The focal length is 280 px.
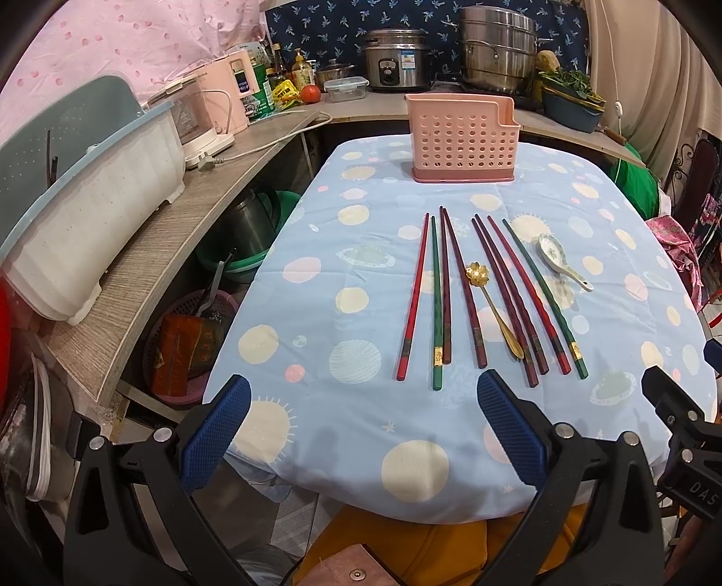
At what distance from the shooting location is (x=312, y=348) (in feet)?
0.871

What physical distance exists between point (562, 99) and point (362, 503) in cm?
103.1

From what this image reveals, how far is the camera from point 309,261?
345mm

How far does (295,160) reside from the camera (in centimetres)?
75.6

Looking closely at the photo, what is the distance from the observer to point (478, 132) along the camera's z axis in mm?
356

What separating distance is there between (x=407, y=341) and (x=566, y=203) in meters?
0.377

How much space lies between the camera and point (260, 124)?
25.41 inches

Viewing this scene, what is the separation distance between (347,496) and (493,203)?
0.418m

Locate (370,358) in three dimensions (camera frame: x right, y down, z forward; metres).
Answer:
(0.008, 0.060, 0.251)

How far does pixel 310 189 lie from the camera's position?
0.471m

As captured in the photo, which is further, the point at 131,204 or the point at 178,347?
the point at 178,347

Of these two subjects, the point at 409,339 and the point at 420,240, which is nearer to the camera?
the point at 409,339

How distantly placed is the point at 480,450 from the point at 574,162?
2.232ft

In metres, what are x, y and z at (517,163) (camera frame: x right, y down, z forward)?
(0.318, -0.262, 0.457)

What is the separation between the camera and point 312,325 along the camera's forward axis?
0.927 feet

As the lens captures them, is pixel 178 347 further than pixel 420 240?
Yes

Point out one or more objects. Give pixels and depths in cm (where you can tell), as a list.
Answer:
- white ceramic spoon (557, 257): 29.1 cm
- blue spotted tablecloth (370, 271): 32.1 cm
- pink perforated utensil holder (463, 138): 36.6 cm
- gold flower-bowl spoon (490, 302): 27.0 cm
- white dish rack (86, 203)
- wooden counter (149, 253): 30.7 cm

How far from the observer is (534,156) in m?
0.485
